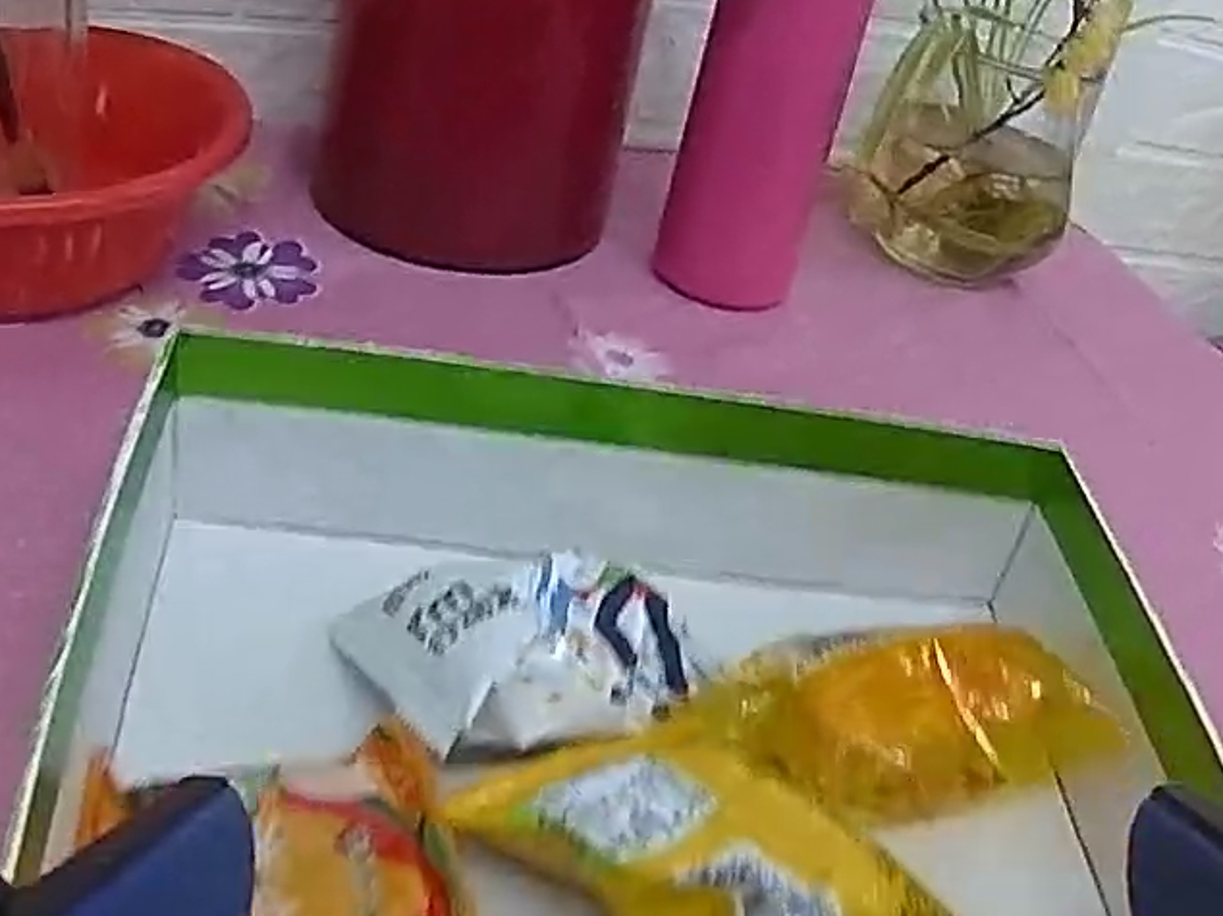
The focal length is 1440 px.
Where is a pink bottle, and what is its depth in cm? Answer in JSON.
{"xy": [776, 80], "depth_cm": 57.2}
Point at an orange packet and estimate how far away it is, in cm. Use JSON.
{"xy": [352, 870], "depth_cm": 31.3}
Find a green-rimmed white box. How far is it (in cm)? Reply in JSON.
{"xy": [583, 407], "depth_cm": 42.4}
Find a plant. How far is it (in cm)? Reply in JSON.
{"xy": [969, 186], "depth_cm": 69.2}
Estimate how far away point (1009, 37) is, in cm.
67.1
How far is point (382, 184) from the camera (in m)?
0.594
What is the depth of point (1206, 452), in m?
0.629
